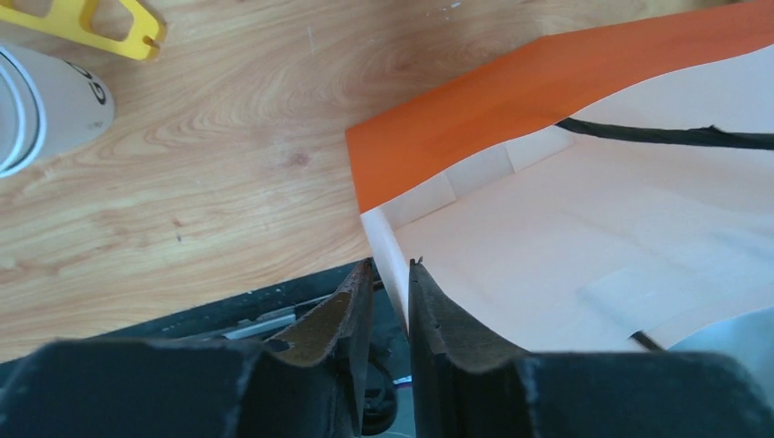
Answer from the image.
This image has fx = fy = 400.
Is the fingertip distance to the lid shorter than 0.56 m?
Yes
